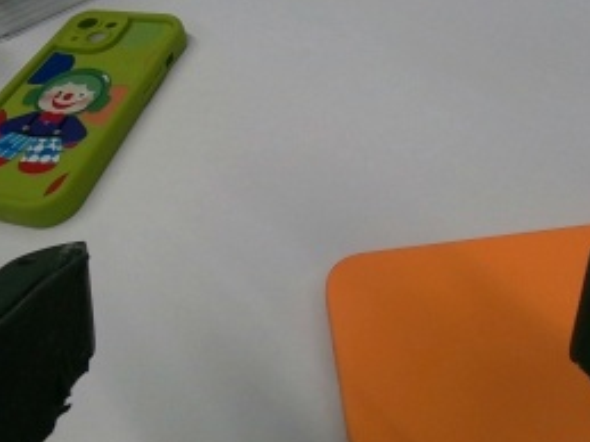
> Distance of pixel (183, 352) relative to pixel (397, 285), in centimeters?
Looks like 7.8 centimeters.
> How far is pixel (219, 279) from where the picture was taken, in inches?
About 7.5 inches from the camera.
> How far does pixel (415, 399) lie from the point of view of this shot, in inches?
Pixel (415, 399) sits about 5.8 inches away.
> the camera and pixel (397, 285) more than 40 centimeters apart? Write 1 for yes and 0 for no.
0
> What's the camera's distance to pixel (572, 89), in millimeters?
Depth: 240 millimeters.
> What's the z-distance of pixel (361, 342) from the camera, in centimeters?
It's about 15.9 centimeters away.
